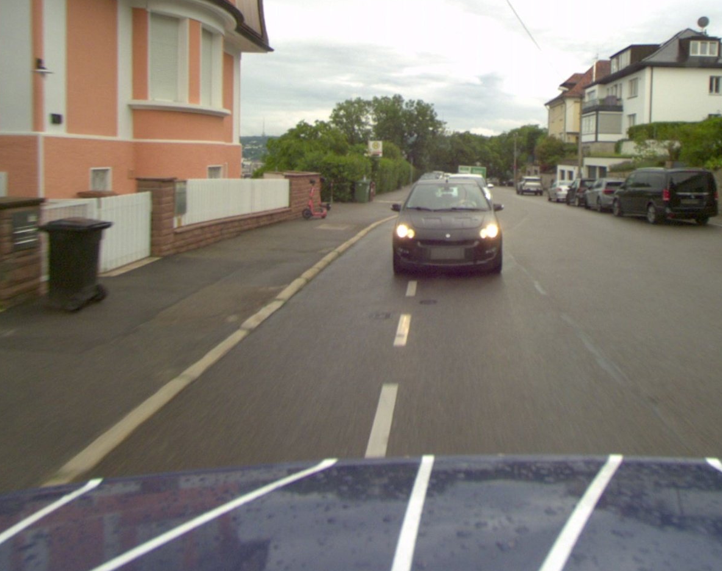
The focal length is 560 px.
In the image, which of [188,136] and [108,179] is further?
[188,136]

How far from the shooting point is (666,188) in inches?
651

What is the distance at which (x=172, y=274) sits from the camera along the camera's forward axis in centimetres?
871

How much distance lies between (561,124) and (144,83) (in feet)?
226

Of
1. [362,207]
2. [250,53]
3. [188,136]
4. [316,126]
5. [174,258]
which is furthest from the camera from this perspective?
[316,126]

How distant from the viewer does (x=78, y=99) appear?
993 centimetres

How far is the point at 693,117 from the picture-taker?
4193cm

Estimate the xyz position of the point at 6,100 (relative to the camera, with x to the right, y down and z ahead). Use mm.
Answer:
(-5410, -2900, 8933)

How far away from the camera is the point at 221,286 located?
8.16 m

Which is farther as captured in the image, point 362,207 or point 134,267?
point 362,207

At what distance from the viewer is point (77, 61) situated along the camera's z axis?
383 inches

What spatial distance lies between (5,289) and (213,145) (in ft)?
25.5

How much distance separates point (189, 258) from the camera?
10115 mm

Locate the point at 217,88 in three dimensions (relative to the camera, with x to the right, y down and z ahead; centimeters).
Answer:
(-346, -483, 1348)

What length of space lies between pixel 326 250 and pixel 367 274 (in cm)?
233

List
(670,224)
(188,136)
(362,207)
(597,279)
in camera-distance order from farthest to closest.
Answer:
1. (362,207)
2. (670,224)
3. (188,136)
4. (597,279)

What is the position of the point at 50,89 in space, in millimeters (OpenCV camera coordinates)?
(-4950, -3187, 9199)

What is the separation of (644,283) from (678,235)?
856 centimetres

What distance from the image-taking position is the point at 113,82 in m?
10.8

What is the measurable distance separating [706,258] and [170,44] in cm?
1210

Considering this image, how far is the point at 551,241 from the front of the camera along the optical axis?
530 inches

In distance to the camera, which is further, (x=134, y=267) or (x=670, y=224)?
(x=670, y=224)

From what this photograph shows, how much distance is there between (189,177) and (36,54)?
4.06 meters
